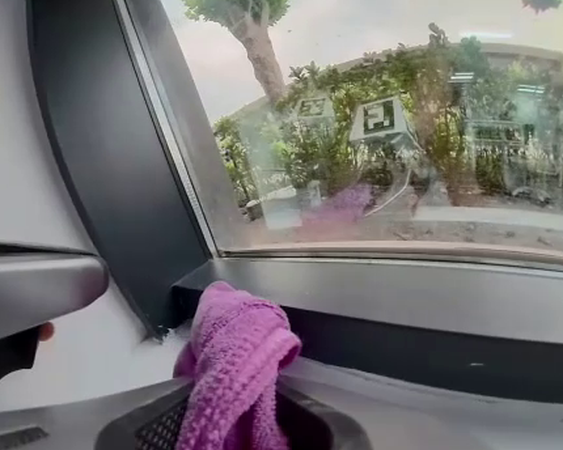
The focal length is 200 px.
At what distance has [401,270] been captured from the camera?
0.136m

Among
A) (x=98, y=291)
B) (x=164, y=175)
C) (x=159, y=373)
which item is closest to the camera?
(x=98, y=291)

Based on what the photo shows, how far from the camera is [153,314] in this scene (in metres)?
0.169

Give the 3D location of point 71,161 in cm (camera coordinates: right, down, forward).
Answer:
(-18.1, -7.2, 12.0)

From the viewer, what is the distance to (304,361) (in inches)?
5.12

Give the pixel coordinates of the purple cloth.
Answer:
(232, 417)

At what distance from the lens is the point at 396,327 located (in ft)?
0.302

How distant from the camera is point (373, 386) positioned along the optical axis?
0.100 meters

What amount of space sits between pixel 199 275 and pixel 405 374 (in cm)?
21.2

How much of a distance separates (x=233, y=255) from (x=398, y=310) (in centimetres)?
19.3

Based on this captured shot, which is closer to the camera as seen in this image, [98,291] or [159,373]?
[98,291]

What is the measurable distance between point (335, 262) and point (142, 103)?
0.268 meters

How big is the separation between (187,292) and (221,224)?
11.1 centimetres

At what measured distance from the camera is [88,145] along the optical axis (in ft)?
0.441

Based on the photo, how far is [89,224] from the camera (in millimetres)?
134

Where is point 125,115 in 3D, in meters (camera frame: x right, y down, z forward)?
(-0.158, -0.130, 0.168)

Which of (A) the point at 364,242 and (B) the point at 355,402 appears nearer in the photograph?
(B) the point at 355,402

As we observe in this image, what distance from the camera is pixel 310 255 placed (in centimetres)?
19.5
